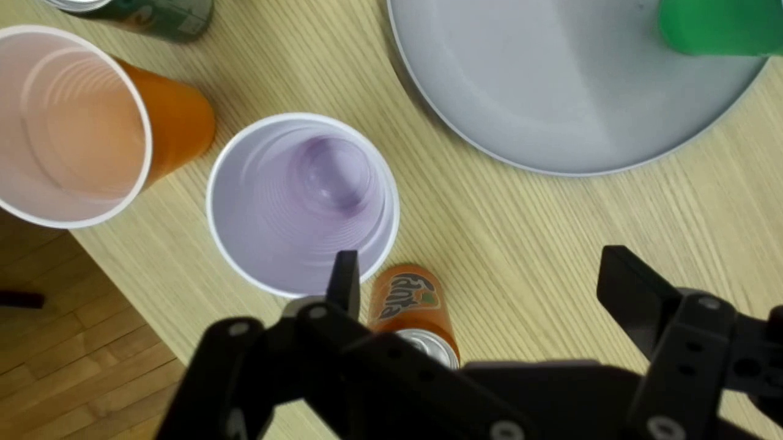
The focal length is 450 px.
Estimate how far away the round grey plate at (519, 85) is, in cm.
30.7
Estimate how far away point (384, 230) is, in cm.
24.1
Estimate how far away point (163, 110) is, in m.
0.23
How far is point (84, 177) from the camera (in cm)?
25.6
